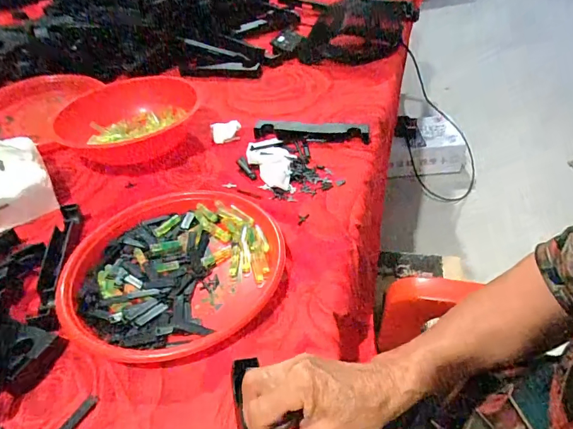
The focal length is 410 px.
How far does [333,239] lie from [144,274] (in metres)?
0.236

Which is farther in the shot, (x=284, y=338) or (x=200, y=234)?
(x=200, y=234)

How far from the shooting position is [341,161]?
651mm

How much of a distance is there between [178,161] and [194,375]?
39.5 cm

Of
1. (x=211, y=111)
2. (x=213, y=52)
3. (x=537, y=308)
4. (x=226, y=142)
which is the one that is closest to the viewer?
(x=537, y=308)

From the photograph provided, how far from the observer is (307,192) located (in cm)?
60.9

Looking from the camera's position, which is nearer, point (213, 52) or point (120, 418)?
point (120, 418)

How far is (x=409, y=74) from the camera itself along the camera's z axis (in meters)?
1.727

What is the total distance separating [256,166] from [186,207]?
0.138m

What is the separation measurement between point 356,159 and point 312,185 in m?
0.095

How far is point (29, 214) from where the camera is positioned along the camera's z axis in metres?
0.596

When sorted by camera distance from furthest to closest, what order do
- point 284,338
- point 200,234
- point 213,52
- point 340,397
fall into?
1. point 213,52
2. point 200,234
3. point 284,338
4. point 340,397

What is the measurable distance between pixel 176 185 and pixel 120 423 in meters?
0.367

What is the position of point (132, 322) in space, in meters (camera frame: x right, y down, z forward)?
(-0.163, 0.115, 0.438)

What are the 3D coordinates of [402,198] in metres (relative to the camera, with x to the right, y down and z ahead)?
(0.416, -0.058, 1.473)

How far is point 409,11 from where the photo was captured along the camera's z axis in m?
1.127

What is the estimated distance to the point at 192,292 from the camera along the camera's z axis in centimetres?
47.3

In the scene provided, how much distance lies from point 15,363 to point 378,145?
1.954ft

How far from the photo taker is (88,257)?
511 mm

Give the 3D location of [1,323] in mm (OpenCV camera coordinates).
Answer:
(-291, 112, 421)

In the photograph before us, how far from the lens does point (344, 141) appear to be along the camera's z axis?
68.9 centimetres

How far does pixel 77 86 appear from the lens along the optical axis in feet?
2.912
